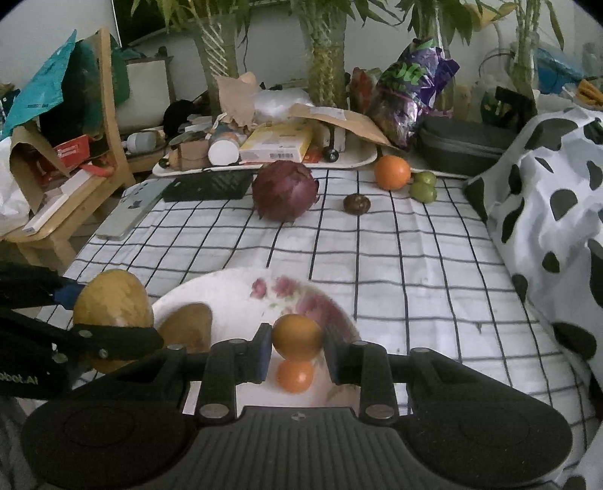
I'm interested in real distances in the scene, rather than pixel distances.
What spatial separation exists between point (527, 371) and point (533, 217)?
17.6 centimetres

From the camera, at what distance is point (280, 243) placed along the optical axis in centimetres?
31.9

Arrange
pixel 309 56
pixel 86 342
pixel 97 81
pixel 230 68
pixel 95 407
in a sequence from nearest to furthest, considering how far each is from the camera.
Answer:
pixel 95 407 < pixel 86 342 < pixel 309 56 < pixel 230 68 < pixel 97 81

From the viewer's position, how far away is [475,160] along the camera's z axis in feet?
1.110

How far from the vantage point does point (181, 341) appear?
0.631 feet

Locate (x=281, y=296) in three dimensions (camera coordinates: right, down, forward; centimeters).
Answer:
(-1.4, 3.0, 24.7)

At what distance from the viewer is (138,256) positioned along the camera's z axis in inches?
13.16

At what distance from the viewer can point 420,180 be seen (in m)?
0.363

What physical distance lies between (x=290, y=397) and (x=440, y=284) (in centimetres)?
17.9

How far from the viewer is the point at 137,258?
0.331 m

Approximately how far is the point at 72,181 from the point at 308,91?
0.701 metres

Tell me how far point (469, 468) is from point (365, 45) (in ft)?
3.634

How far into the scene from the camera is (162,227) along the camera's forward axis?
0.376 m

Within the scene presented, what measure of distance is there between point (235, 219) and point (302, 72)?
82.3 centimetres

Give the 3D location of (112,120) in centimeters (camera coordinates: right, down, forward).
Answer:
(-59.5, -45.8, 68.0)

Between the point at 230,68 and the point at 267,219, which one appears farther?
the point at 230,68

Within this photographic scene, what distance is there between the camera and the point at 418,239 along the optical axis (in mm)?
303

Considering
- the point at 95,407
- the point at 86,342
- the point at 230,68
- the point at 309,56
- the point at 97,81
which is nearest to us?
the point at 95,407

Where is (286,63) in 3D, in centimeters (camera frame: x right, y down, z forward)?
(-4.2, -74.6, 86.6)

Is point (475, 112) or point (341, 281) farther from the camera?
point (475, 112)

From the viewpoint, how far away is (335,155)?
0.443 meters

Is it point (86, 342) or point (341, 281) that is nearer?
point (86, 342)

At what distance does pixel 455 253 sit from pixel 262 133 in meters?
0.390
